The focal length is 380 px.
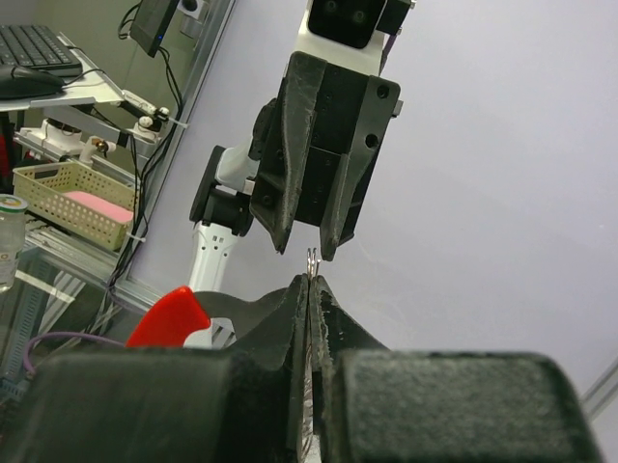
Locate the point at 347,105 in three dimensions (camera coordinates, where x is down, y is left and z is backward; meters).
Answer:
(-0.081, -0.021, -0.233)

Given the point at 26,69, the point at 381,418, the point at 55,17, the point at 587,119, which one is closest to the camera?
the point at 381,418

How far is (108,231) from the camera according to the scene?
0.88 m

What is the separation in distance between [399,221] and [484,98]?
0.27 meters

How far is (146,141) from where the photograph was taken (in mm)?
741

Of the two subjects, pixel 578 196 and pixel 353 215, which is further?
pixel 578 196

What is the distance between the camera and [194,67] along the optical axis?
69.3cm

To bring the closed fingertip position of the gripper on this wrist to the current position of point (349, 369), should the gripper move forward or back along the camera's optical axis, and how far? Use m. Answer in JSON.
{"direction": "back", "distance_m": 0.116}

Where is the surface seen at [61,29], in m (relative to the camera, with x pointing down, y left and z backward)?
(-1.191, 1.446, -2.152)

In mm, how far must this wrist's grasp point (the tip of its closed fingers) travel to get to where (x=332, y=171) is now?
112

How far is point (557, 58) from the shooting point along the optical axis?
0.65 m

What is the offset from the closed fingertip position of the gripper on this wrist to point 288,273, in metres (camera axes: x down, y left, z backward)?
(0.061, 0.051, -0.658)

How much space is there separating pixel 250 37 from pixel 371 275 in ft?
1.68

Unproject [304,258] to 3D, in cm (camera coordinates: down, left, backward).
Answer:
(4.8, 1.6, -79.2)

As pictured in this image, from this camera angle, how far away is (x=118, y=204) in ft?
3.50

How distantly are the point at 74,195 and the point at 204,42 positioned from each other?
0.59m

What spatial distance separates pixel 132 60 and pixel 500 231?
222.0 centimetres

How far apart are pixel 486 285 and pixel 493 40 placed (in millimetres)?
455

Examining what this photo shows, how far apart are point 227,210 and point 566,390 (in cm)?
56.2

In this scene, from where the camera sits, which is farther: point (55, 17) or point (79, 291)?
point (55, 17)

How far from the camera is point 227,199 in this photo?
57.2 cm

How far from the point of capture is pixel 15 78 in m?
0.51

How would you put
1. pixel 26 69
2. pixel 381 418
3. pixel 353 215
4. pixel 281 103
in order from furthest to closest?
pixel 26 69 → pixel 353 215 → pixel 281 103 → pixel 381 418

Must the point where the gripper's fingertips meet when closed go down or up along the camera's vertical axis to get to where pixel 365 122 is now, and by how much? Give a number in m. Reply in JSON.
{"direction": "up", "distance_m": 0.084}

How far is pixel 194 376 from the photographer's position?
0.108ft

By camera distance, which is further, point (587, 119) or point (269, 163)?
point (587, 119)

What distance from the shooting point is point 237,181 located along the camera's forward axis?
54.2 centimetres
